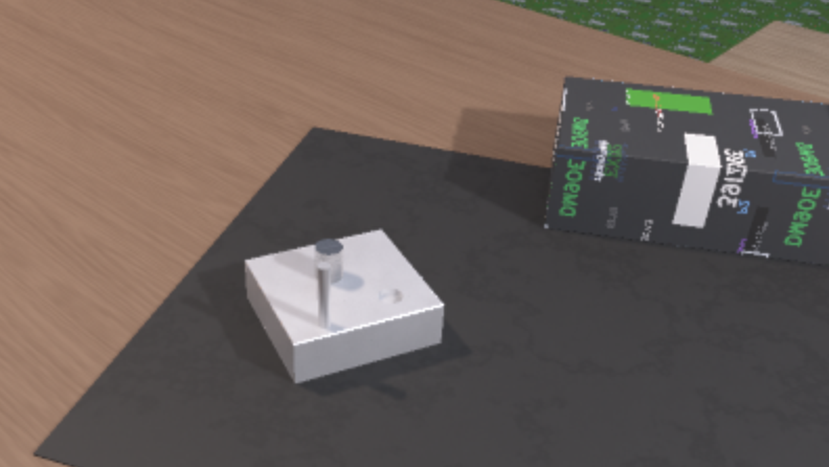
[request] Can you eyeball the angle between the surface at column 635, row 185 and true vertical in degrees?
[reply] 0
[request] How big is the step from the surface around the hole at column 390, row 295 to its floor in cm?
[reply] 0.4
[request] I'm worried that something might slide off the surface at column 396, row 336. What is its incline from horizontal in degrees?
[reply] 90
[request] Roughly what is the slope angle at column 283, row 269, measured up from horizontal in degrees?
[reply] 0
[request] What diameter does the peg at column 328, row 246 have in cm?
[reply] 1.6
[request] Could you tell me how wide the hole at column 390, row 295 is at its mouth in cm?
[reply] 1.4
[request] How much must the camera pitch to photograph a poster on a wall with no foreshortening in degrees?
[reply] 33
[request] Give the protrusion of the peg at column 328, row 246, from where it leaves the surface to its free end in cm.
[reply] 1.9
